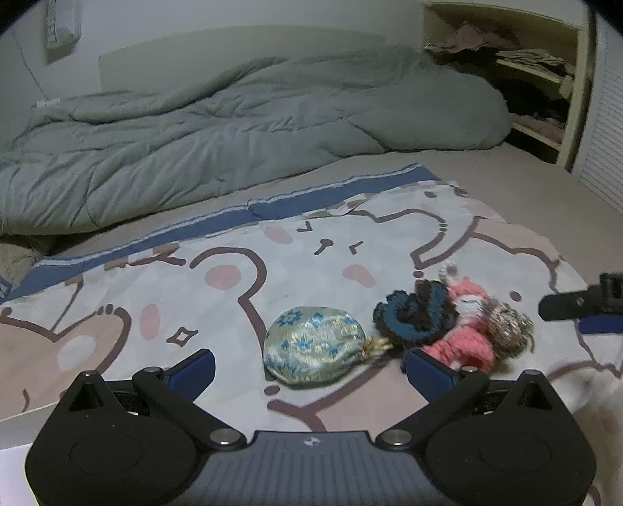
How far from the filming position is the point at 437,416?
0.067 meters

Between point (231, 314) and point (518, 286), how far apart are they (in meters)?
0.375

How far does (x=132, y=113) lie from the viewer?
0.569 m

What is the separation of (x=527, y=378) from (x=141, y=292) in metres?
0.372

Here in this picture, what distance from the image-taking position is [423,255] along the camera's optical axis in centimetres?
37.6

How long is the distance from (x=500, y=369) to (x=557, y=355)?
9.6 centimetres

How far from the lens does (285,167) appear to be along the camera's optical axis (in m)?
0.575

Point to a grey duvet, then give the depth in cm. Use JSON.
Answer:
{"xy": [194, 129], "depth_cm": 55.7}

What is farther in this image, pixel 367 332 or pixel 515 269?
pixel 515 269

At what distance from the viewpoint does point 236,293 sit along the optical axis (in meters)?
0.327

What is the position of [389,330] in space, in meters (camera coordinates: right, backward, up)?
(0.072, -0.262, -0.042)

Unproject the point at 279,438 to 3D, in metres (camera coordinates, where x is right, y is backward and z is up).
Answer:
(-0.007, -0.061, -0.036)

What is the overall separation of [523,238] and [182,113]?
32.50 inches

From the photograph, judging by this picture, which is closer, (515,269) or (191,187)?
(515,269)

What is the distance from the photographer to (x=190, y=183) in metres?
0.504

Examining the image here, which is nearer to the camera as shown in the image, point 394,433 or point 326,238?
point 394,433

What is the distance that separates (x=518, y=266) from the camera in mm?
358

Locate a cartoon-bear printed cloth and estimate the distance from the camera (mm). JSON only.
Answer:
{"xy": [240, 280], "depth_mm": 341}

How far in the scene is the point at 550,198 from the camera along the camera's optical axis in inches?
22.06

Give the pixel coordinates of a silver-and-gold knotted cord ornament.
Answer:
[508, 328]
